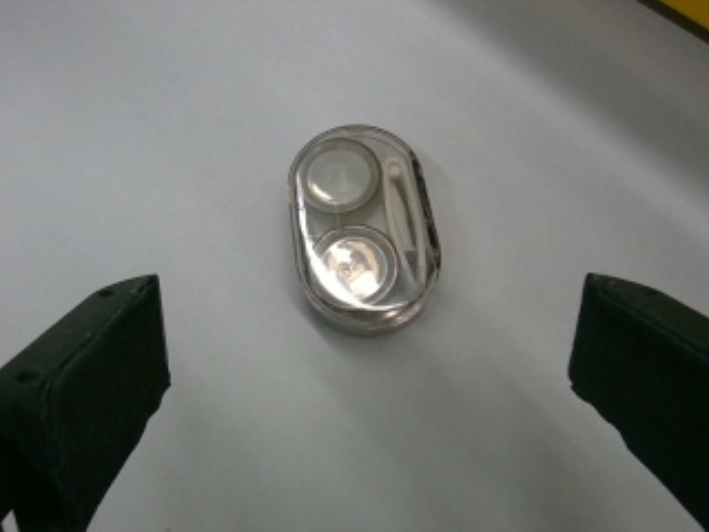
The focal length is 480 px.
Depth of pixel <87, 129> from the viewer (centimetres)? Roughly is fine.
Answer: 17
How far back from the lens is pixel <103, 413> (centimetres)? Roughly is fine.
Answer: 7
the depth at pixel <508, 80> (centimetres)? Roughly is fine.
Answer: 17
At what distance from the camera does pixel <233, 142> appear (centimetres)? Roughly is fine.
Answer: 17
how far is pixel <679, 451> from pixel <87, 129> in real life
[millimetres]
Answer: 191
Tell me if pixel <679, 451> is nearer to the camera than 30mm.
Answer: no
